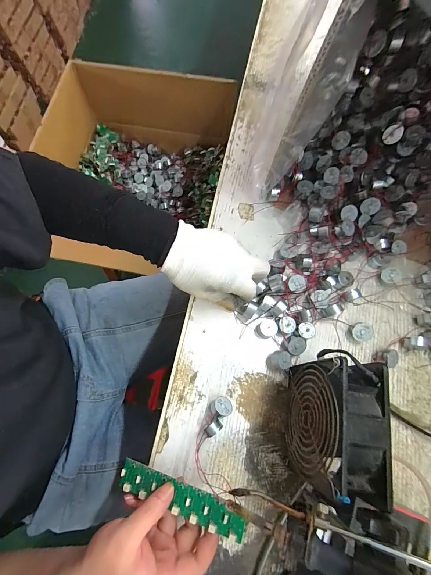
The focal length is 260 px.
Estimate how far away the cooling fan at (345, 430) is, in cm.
27.3
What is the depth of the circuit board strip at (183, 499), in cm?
26.8
